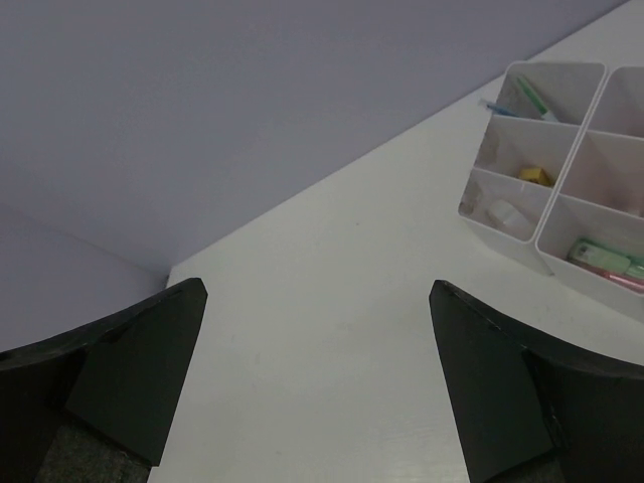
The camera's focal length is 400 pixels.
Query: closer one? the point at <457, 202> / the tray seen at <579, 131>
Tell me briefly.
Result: The tray seen at <579, 131>.
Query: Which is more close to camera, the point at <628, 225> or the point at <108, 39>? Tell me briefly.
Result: Looks like the point at <628, 225>.
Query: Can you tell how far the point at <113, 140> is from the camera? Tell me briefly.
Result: Roughly 66.8 centimeters.
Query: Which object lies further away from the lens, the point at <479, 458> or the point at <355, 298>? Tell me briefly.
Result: The point at <355, 298>, I'd say.
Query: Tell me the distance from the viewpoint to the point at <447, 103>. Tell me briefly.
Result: About 61.7 centimeters from the camera.
